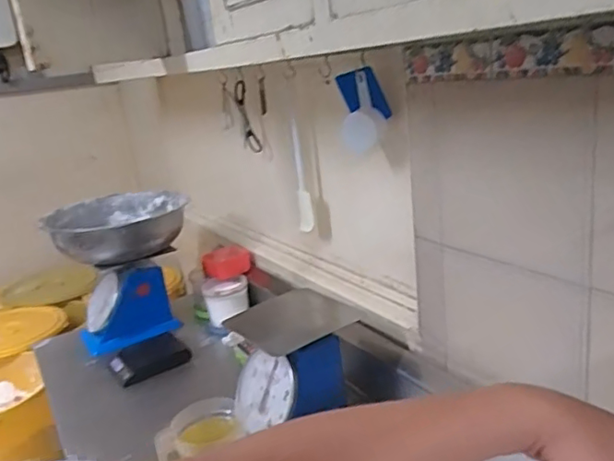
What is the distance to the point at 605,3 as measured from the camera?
17.97 inches

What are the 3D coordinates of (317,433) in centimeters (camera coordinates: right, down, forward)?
(0.8, 14.6, 40.4)

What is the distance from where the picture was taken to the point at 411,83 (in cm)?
100.8

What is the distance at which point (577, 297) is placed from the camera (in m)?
0.84

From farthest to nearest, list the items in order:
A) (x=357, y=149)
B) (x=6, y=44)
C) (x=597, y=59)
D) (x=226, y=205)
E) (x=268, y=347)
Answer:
(x=6, y=44) → (x=226, y=205) → (x=357, y=149) → (x=268, y=347) → (x=597, y=59)

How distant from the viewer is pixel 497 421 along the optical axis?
1.260 ft

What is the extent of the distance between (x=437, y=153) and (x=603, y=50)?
365 millimetres

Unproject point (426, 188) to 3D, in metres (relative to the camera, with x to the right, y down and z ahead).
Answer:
(0.229, -0.080, 1.079)

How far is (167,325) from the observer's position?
5.824ft

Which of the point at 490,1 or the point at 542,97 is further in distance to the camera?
the point at 542,97

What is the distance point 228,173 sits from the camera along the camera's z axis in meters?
1.90

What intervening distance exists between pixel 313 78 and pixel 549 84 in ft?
2.23

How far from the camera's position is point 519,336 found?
0.92 m

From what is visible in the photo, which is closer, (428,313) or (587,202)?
(587,202)

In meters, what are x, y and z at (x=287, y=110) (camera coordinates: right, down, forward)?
(-0.053, -0.324, 1.514)

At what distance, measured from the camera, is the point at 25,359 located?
2.05 meters

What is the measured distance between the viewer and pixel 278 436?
40.3cm

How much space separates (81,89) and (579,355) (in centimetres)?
249.0

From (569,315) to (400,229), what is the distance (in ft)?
1.58

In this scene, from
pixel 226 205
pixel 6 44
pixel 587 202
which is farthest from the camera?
pixel 6 44

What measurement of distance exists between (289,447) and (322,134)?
3.648ft

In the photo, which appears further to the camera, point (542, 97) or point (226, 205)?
point (226, 205)

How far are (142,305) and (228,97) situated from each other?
2.290 feet
